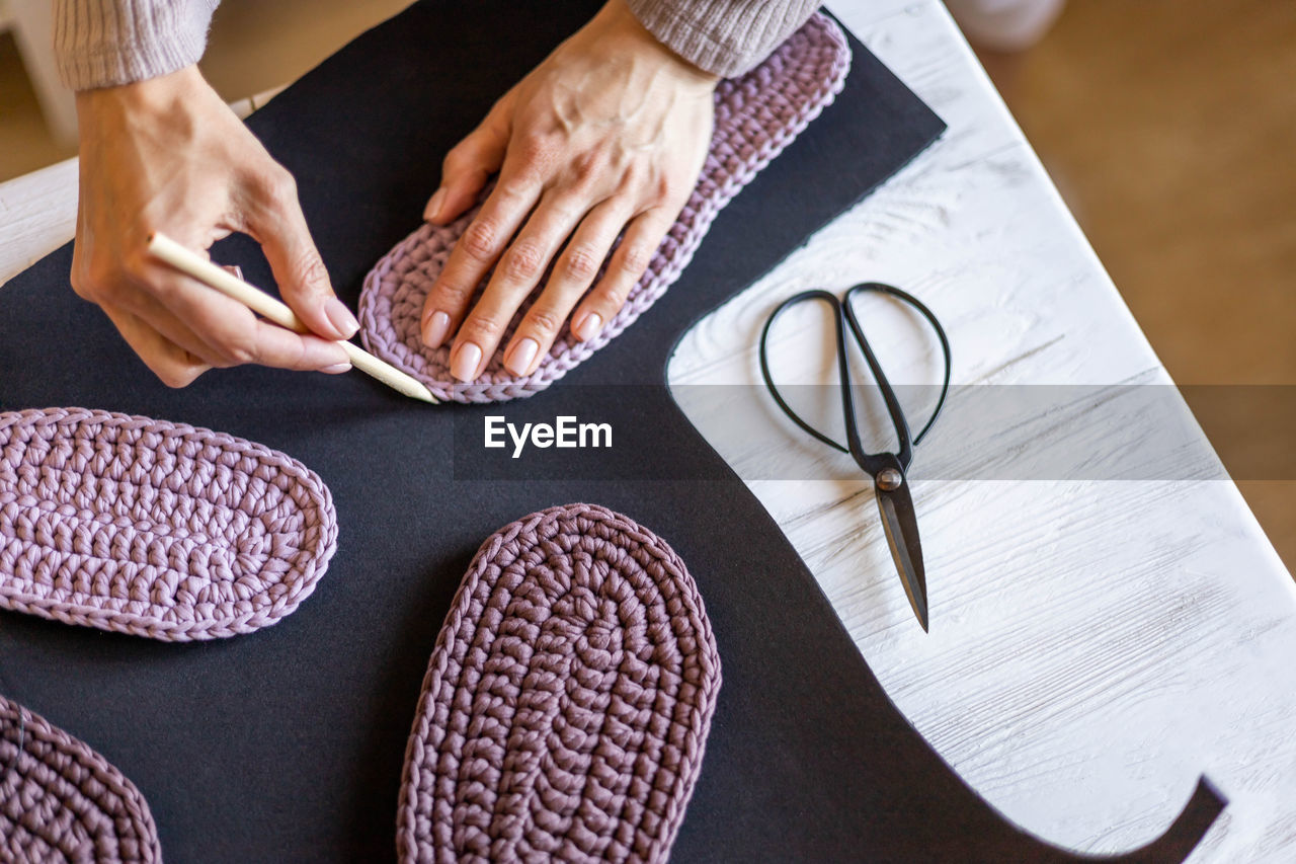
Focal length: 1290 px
the pink crocheted slipper at pixel (722, 176) camera depth:
621 mm.
camera-to-wooden stick tool distance:
525 mm.
distance camera to the black scissors:
586 mm.
point (341, 458) depth from viewpoint:
568 mm.
point (272, 623) camera depth:
535 mm.
range to point (628, 176):
609 mm.
